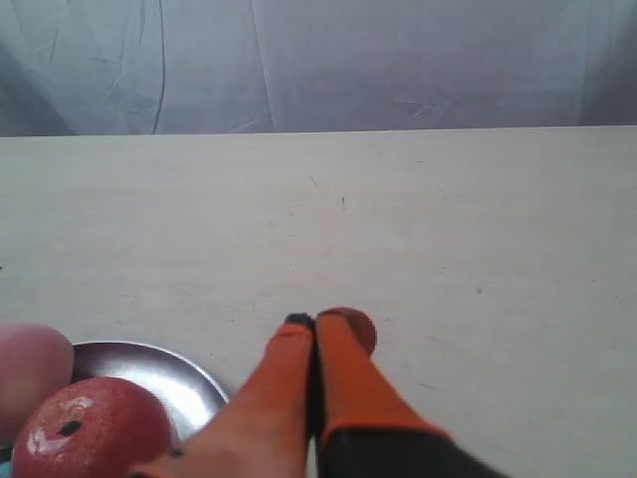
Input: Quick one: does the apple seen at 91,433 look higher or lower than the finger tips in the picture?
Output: Lower.
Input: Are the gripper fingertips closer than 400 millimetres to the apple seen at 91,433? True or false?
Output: True.
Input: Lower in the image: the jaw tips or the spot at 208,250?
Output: The jaw tips.
